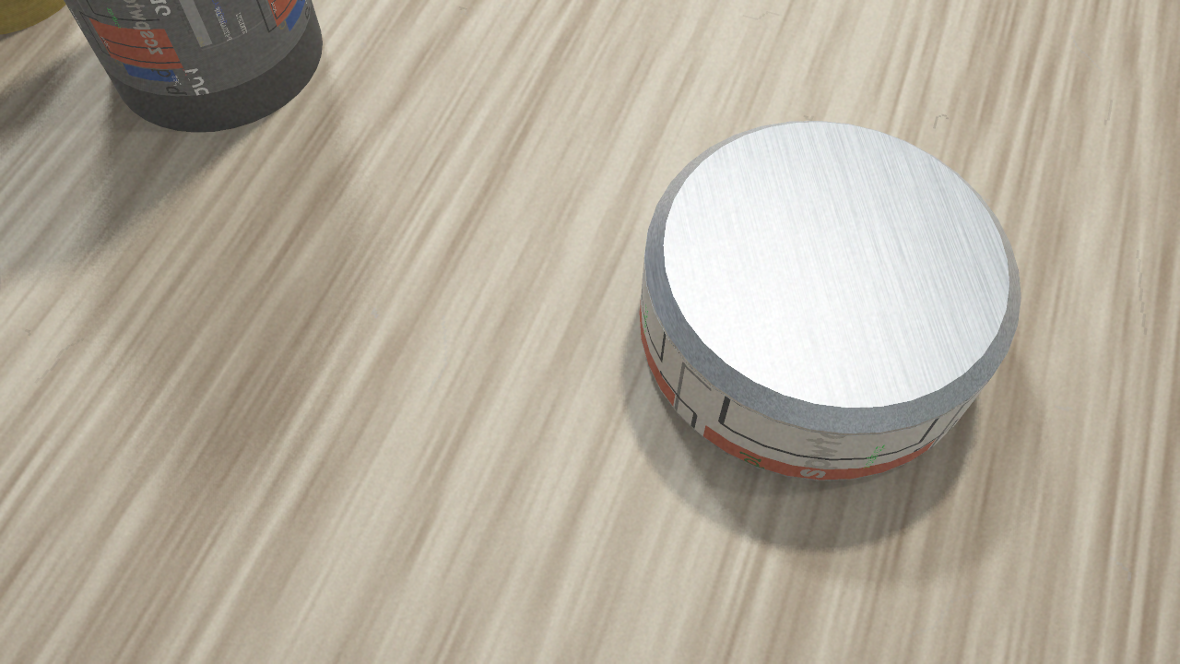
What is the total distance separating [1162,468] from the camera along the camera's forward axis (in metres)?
0.235

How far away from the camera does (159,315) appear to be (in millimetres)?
255

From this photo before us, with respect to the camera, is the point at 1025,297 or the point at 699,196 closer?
the point at 699,196

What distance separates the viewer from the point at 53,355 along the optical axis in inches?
9.82

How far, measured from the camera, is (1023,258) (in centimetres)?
26.4

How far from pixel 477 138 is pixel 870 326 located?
0.422ft

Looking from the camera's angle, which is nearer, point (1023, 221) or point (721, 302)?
point (721, 302)

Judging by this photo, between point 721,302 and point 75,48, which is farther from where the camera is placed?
point 75,48

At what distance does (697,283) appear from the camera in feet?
0.718

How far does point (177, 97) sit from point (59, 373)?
0.268ft

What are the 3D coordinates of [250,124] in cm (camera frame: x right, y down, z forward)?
(-9.8, -6.0, 28.7)

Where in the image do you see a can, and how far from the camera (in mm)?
(824,299), 217 mm

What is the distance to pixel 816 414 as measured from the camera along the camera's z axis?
205 millimetres

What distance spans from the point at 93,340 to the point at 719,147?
164 millimetres

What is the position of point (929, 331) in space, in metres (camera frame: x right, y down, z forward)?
(0.073, 0.000, 0.213)

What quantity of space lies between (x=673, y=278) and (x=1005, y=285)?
2.88 inches

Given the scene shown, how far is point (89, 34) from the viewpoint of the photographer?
262mm

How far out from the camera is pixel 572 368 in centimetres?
24.8
